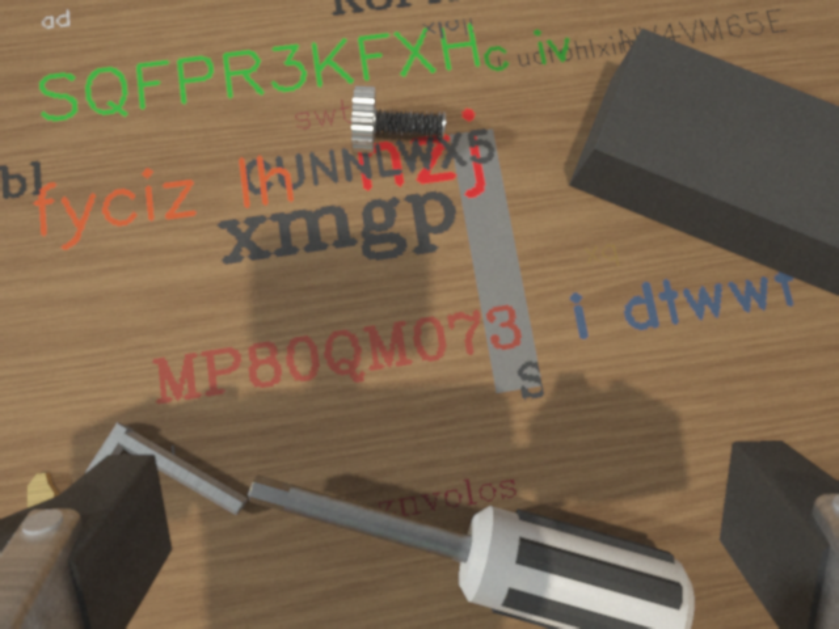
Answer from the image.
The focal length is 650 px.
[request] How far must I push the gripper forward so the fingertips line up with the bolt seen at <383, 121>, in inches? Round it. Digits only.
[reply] 4
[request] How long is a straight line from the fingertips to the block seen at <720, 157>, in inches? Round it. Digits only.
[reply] 5
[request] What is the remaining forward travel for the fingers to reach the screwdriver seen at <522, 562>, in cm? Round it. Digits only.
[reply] 4
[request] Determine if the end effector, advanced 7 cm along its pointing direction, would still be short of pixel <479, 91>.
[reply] yes
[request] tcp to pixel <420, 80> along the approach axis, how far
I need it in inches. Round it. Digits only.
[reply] 5
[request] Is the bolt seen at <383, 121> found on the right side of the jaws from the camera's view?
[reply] no
